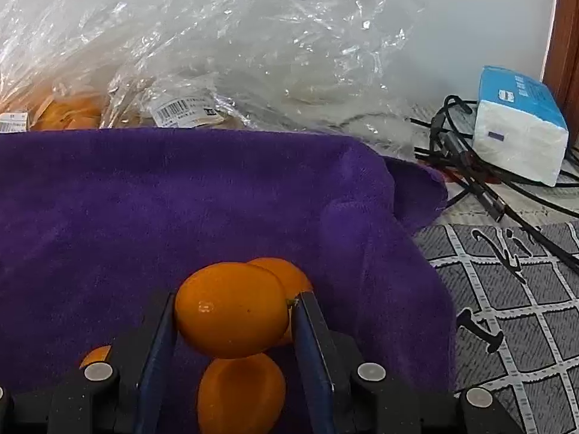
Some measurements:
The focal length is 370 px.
**Determine the physical width of the orange near [229, 307]. Answer in cm. Round it. Reply in plain English.**
Somewhere near 3 cm.

**Guess how far the purple towel is from the lens. Answer in cm. Round it. Reply in plain English.**
It's about 22 cm away.

**What distance separates the orange near [229, 307] from the camera (cm)? Round it. Reply in plain English.**
10 cm.

**So how far is the purple towel near [72, 225] from the orange near [229, 307] (cm)? Round it. Reply in plain English.**
The distance is about 16 cm.

